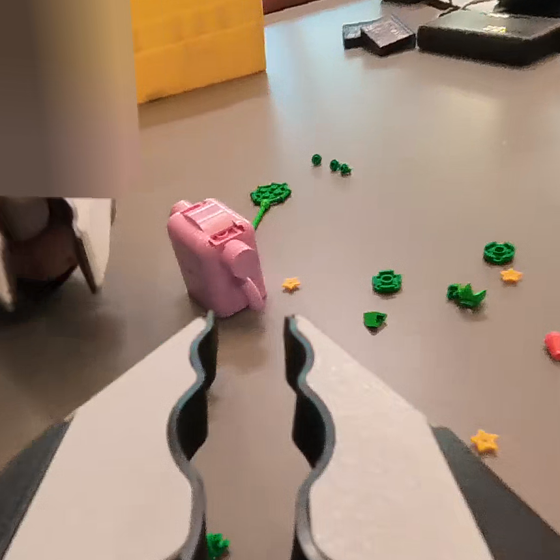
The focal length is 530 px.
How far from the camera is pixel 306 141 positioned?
1.534ft

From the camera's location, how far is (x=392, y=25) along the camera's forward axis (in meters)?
0.63

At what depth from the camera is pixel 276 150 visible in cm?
46.3

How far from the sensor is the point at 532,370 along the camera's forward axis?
0.762ft

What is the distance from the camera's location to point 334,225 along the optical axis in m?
0.35

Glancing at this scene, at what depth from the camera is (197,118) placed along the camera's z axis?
0.56 m

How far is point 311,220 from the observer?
36.4 cm
